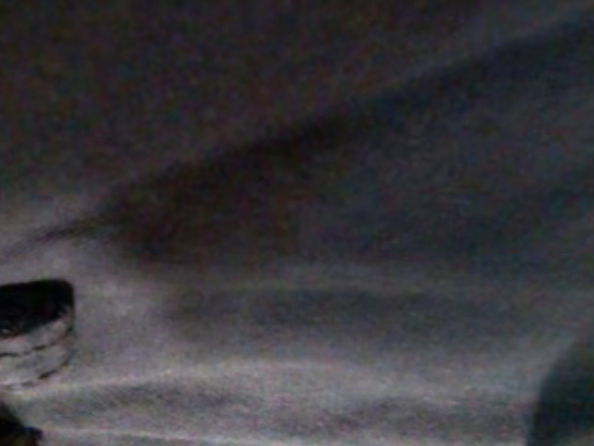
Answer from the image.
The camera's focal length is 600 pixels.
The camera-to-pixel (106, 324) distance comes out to 7.5 centimeters.
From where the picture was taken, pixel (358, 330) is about 7.6 centimeters away.
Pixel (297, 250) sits 6.7 centimeters from the camera.
